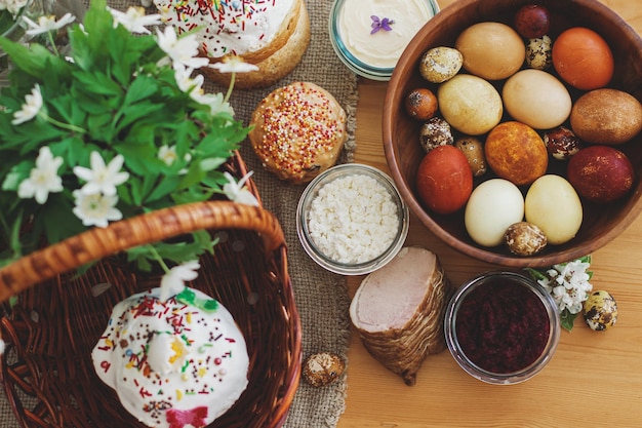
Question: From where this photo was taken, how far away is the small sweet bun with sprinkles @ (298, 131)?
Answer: 79.6 cm

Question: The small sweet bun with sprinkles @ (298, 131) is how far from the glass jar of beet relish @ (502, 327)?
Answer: 22.1 cm

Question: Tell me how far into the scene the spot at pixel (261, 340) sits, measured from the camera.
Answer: 77.0 cm

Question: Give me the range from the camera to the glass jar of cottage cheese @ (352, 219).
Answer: 80.4 cm

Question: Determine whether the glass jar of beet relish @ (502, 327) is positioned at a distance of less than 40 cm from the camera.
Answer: no

